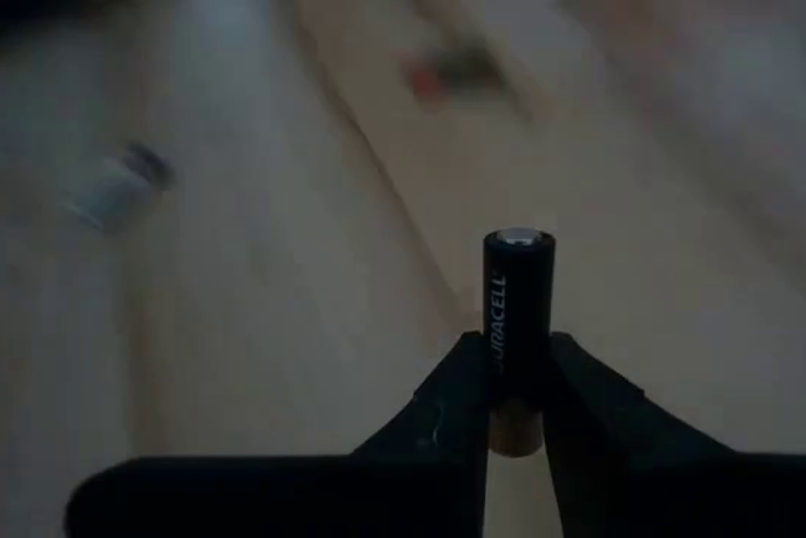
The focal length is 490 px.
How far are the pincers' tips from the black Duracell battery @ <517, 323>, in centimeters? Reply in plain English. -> From the fingertips, the distance to the black Duracell battery @ <517, 323> comes to 1.9 cm.
